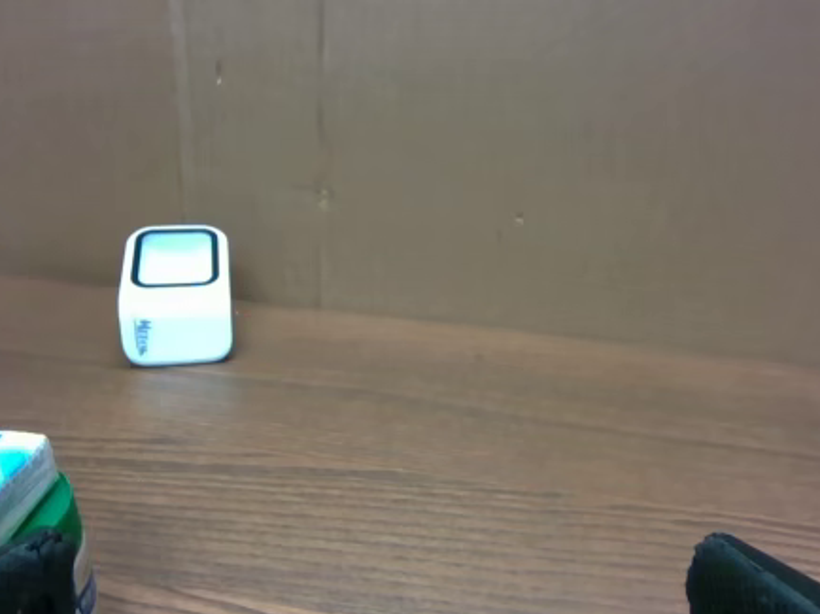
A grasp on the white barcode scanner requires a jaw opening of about 8.7 centimetres.
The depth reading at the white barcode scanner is 50.8 centimetres.
